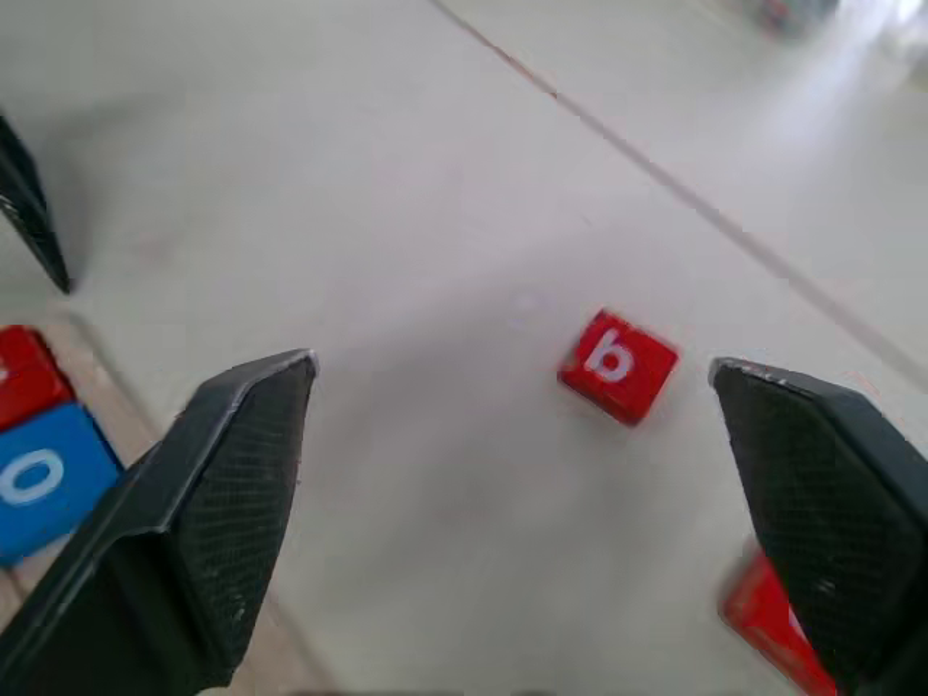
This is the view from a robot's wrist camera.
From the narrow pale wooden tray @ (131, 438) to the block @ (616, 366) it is 14.5 cm.
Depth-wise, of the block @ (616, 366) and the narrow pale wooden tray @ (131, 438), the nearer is the narrow pale wooden tray.
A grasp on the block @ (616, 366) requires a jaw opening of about 2.9 cm.
